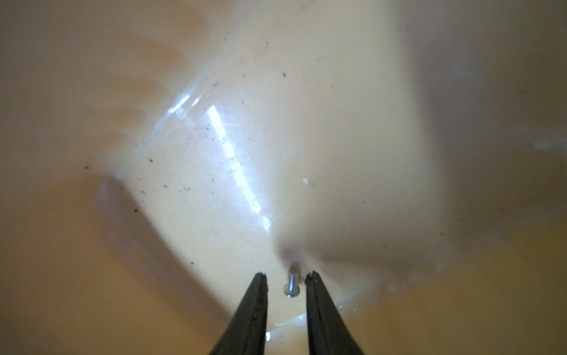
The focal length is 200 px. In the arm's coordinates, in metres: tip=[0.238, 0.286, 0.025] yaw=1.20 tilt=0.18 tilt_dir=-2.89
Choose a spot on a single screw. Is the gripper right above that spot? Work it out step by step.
Single screw: pixel (291, 281)
Where the gripper would land: (287, 261)
Gap right in the picture ≈ 0.002 m
Gap up in the picture ≈ -0.011 m
Picture right, in the arm's axes = (cos(yaw), sin(yaw)) = (cos(1.20), sin(1.20)) = (0.362, 0.932)
Picture up, in the arm's axes = (-sin(yaw), cos(yaw)) = (-0.932, 0.362)
Move = gap right × picture right + gap up × picture up = 0.002 × (0.362, 0.932) + (-0.011) × (-0.932, 0.362) = (0.011, -0.002) m
Goal = tip + move = (0.238, 0.286) + (0.011, -0.002) = (0.249, 0.284) m
Distance to move = √(0.011² + (-0.002)²) = 0.011 m
Lined up (within 0.02 m)? 0.011 < 0.02, so yes
